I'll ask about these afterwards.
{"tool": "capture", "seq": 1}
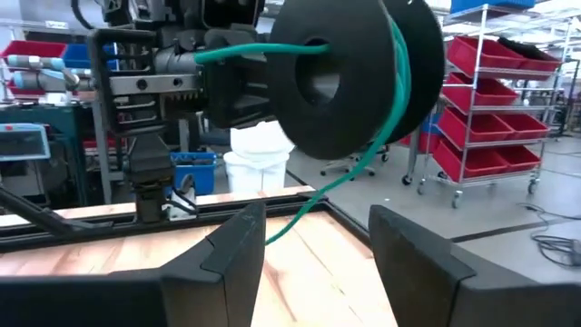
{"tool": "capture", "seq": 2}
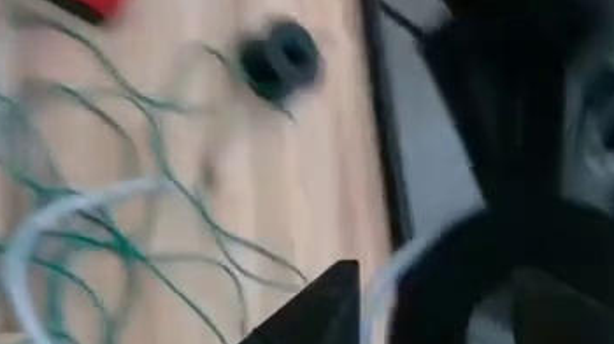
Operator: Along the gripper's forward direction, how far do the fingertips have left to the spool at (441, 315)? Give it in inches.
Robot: 0.9 in
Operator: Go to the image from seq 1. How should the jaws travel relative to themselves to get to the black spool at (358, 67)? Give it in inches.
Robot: 0.5 in right / 2.0 in up / 0.4 in forward
